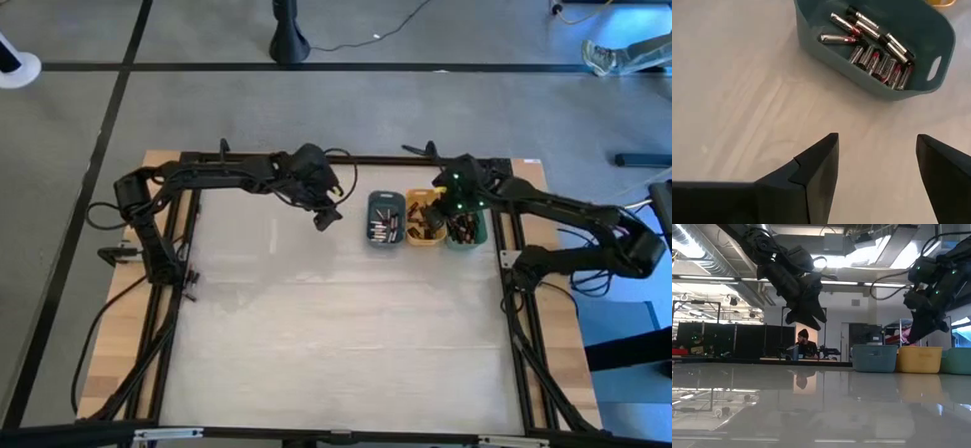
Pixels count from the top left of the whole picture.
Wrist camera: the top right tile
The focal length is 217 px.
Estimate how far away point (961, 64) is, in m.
0.30
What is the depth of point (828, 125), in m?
0.22
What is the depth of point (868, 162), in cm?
21.8
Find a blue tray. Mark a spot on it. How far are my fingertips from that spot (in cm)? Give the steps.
Where the fingertips would meet: at (872, 143), depth ≈ 11.0 cm
Blue tray: at (837, 58), depth ≈ 19.7 cm
Forward = object depth - fingertip depth = 19.7 - 11.0 = 8.7 cm
Right of the fingertips ≈ -2.3 cm
Down from the fingertips ≈ -6.3 cm
Straight-line distance = sqrt(forward^2 + right^2 + down^2) = sqrt(8.7^2 + (-2.3)^2 + (-6.3)^2) = 11.0 cm
